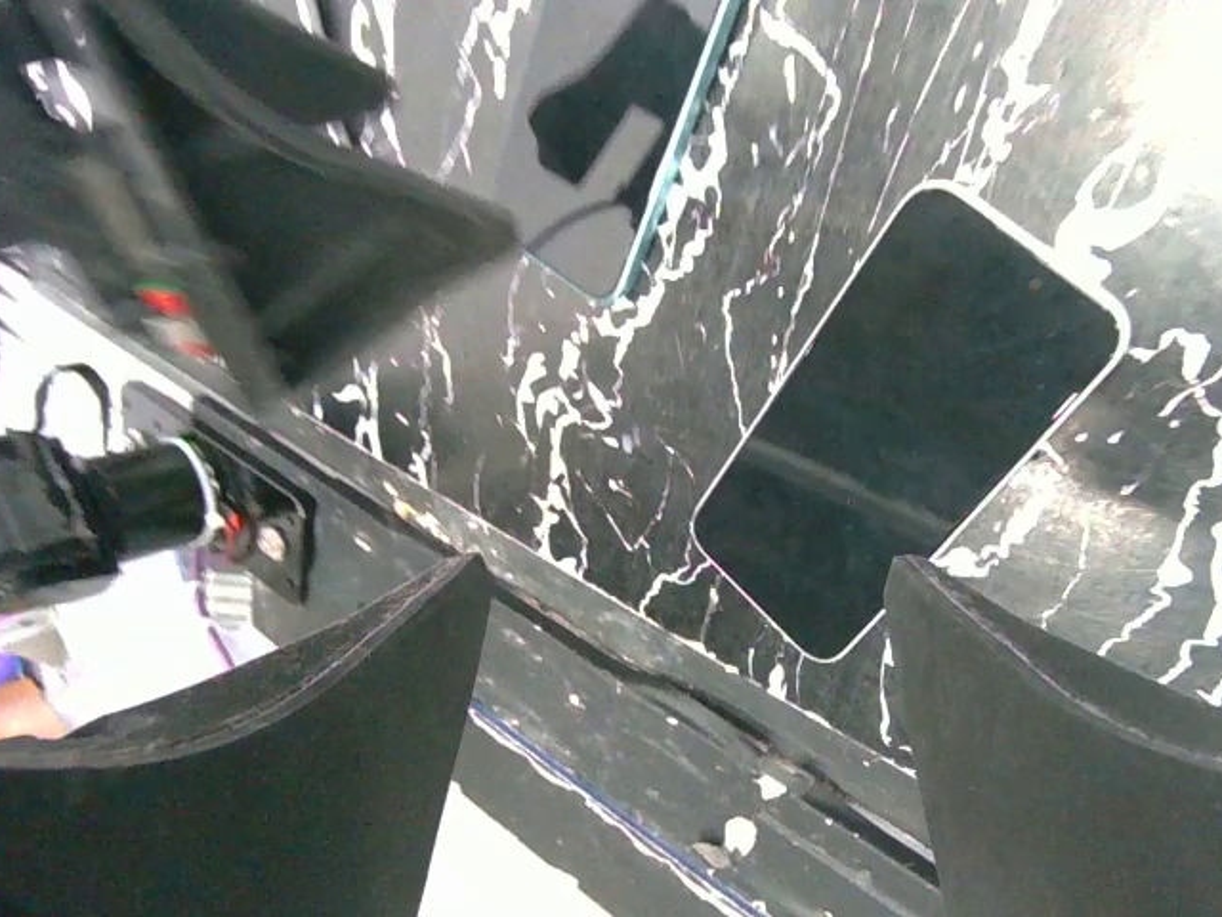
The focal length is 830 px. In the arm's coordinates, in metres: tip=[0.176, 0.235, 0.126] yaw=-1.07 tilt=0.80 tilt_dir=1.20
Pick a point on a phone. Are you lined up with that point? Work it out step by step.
Phone: pixel (959, 348)
Where the gripper would land if it went straight down: (906, 443)
Error right in the image ≈ 0.012 m
Error up in the image ≈ 0.029 m
Image right, in the arm's axes = (cos(yaw), sin(yaw)) = (cos(-1.07), sin(-1.07)) = (0.480, -0.877)
Image up, in the arm's axes = (-sin(yaw), cos(yaw)) = (0.877, 0.480)
Move = error right * image right + error up * image up = 0.012 * (0.480, -0.877) + 0.029 * (0.877, 0.480) = (0.031, 0.003) m
Goal = tip + move = (0.176, 0.235) + (0.031, 0.003) = (0.207, 0.238) m
Length of the move = sqrt(0.031^2 + 0.003^2) = 0.031 m
Lined up (within 0.02 m)? 0.031 >= 0.02, so no
